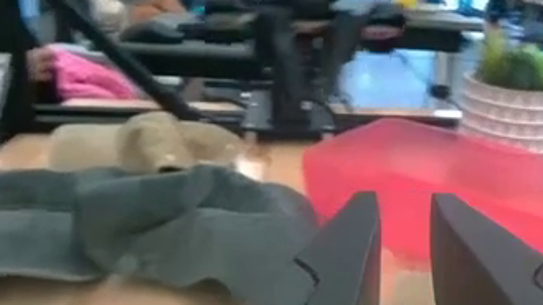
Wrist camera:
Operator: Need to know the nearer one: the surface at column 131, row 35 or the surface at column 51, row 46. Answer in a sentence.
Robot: Of the surface at column 131, row 35 and the surface at column 51, row 46, the one in front from the camera's view is the surface at column 51, row 46.
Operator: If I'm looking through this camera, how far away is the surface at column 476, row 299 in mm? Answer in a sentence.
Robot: From where the picture was taken, the surface at column 476, row 299 is about 74 mm away.
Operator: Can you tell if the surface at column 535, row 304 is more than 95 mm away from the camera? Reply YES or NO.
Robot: NO
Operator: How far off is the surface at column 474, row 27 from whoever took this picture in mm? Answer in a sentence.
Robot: The depth at the surface at column 474, row 27 is 1041 mm.
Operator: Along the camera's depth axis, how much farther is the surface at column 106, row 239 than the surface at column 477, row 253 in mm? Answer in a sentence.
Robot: How much farther the surface at column 106, row 239 is than the surface at column 477, row 253 from the camera: 369 mm.
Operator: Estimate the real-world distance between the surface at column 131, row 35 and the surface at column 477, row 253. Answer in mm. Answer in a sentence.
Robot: The distance from the surface at column 131, row 35 to the surface at column 477, row 253 is 1114 mm.
